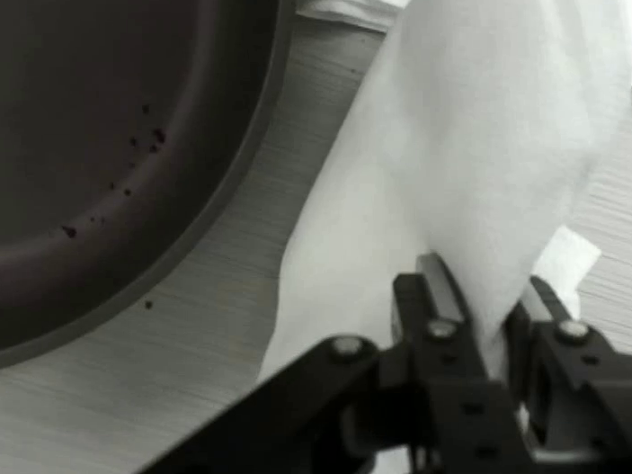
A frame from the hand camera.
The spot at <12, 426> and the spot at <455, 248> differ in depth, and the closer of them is the spot at <455, 248>.
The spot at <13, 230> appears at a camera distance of 31.0cm.
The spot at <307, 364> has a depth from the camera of 11.6cm.
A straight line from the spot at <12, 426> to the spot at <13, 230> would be 10.1cm long.
